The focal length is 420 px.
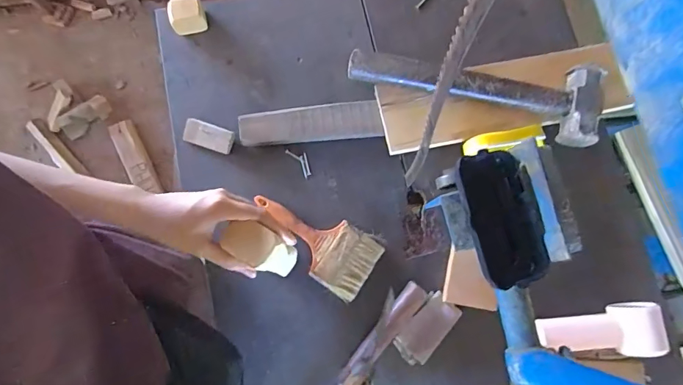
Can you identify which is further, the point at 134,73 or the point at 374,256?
the point at 134,73

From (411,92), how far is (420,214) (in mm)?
177

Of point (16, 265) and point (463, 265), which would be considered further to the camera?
point (463, 265)

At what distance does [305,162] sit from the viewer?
2.026 ft

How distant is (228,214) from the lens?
42.0 centimetres

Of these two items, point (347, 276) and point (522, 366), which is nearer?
point (522, 366)

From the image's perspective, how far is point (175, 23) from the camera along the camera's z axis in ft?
2.006

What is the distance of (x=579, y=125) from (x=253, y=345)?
0.535 meters

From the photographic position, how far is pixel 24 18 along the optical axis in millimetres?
1423

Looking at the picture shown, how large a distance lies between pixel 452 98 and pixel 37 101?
1413mm

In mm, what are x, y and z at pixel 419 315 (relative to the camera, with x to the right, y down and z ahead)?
(105, 166, 564)

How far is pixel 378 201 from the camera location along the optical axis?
0.615 metres

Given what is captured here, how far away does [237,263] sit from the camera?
421 millimetres

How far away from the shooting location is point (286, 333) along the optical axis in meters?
0.572

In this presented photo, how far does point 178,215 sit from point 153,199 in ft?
0.106

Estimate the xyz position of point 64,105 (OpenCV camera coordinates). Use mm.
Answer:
(-856, -269, 1294)

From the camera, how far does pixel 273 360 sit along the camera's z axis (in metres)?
0.560

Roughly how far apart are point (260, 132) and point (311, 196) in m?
0.118

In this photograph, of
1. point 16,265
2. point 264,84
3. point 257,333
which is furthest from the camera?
point 264,84

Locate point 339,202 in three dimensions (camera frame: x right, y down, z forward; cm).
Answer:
(-0.3, 1.5, 61.6)

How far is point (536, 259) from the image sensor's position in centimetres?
32.8

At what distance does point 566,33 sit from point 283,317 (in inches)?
23.97

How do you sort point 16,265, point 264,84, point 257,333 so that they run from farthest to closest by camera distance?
point 264,84
point 257,333
point 16,265
